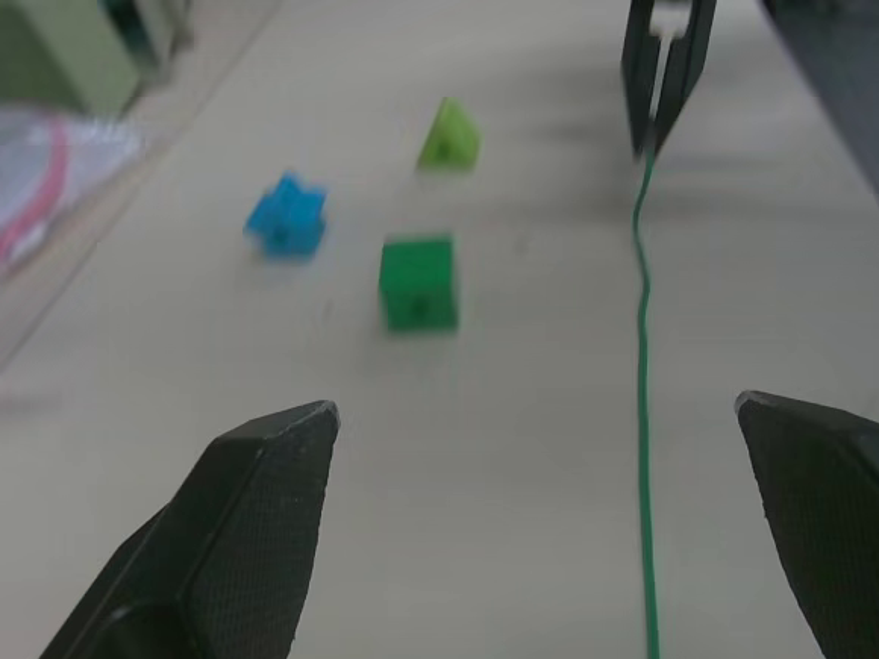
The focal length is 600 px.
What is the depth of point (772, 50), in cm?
35.5
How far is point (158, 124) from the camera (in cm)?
39.5
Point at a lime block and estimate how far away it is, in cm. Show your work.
Location: (450, 137)
Endpoints: (429, 131), (477, 150)
Span in pixels = √((477 - 429)² + (150 - 131)²) = 52 px
True span ≈ 2.7 cm
Depth = focal length × true span / span in pixels = 600 × 2.7 / 52 = 31.2 cm
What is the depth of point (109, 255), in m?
0.313
